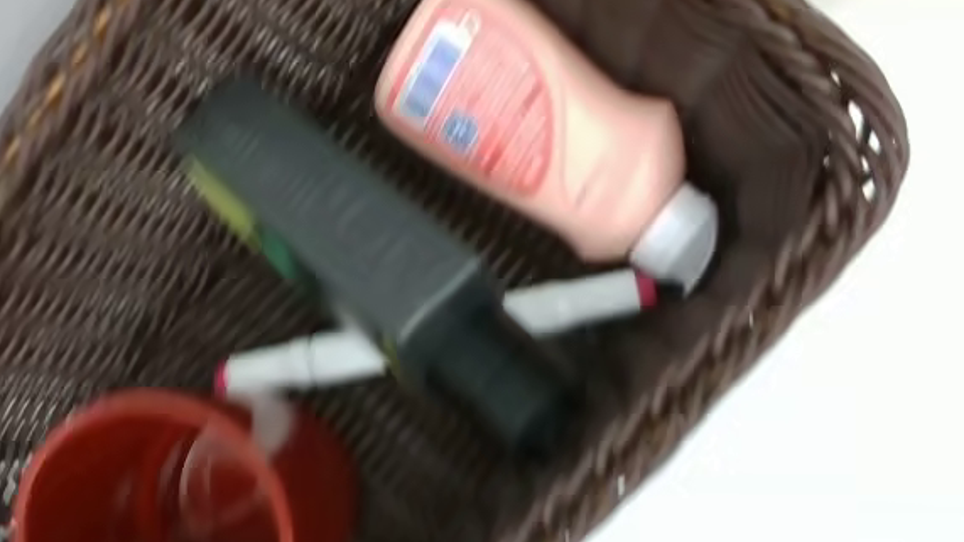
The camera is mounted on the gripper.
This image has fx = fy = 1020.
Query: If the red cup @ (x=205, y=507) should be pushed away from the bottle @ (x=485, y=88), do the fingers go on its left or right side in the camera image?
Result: right
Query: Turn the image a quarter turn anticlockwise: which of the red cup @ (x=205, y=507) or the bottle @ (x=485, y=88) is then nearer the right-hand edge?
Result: the red cup
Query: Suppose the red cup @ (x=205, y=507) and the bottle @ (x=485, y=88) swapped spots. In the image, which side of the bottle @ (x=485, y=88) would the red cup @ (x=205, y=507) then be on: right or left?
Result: right
